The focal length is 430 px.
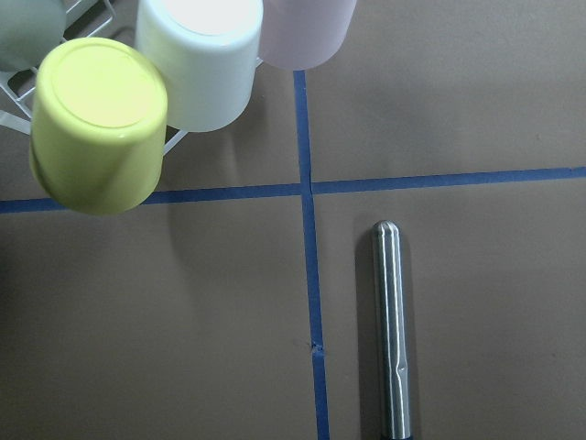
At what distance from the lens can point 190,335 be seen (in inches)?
13.58

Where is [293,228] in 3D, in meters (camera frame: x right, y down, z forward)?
(0.000, 0.005, 0.353)

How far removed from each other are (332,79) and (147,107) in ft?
0.643

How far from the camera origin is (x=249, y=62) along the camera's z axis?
0.745ft

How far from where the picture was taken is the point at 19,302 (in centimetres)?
33.5

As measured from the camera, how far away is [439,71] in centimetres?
36.3

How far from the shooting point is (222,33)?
0.648 ft

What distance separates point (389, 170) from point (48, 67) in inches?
10.09

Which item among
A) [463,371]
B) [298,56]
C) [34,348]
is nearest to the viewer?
[298,56]

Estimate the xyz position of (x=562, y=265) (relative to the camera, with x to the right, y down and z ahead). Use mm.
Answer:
(234, 37, 369)

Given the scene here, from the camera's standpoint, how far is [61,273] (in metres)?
0.338

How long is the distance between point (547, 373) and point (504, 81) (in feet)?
0.838

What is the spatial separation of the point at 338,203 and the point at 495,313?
16.5cm

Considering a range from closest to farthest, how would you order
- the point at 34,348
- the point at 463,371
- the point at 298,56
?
the point at 298,56
the point at 34,348
the point at 463,371

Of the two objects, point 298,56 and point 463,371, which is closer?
point 298,56

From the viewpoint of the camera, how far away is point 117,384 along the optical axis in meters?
0.340

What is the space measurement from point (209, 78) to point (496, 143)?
0.263 metres

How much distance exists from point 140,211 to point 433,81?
0.268 m

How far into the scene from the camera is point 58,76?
19.0cm

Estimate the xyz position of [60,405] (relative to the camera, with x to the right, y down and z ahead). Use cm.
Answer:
(-18.5, 14.5, 33.6)

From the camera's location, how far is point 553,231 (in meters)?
0.369

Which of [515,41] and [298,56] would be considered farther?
[515,41]

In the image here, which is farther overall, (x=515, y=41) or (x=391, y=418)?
(x=515, y=41)
